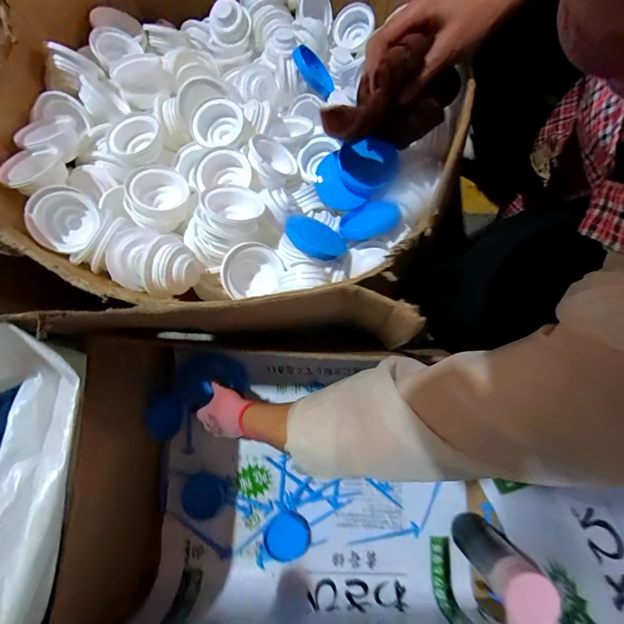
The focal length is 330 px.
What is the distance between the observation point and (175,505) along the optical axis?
0.625m

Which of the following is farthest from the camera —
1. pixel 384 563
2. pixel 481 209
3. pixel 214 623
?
pixel 481 209

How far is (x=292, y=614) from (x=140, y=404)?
0.431 metres

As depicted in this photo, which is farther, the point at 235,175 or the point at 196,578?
the point at 196,578

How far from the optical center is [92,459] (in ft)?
1.734

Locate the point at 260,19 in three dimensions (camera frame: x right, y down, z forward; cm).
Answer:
(-8.9, -50.3, 57.5)

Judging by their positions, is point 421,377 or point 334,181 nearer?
point 421,377

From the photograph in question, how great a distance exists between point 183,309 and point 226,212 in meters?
0.162

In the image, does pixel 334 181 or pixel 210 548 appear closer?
pixel 334 181

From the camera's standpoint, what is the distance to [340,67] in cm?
58.4

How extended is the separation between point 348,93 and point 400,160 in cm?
17.1

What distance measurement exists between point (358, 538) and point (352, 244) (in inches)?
20.96

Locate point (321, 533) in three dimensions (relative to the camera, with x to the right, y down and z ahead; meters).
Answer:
(0.017, 0.407, 0.614)

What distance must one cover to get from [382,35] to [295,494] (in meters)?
0.692

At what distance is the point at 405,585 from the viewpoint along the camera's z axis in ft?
1.924

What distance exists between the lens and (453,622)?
51.2cm

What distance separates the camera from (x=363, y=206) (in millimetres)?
461

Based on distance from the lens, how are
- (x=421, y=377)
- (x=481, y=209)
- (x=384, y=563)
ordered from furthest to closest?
(x=481, y=209)
(x=384, y=563)
(x=421, y=377)

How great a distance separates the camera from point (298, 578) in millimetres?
608

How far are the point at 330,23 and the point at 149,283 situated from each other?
1.939 ft

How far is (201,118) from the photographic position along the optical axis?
1.481 ft

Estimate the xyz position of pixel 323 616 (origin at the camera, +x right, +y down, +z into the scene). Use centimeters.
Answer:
(1.9, 49.2, 53.9)

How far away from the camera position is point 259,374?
66.6cm
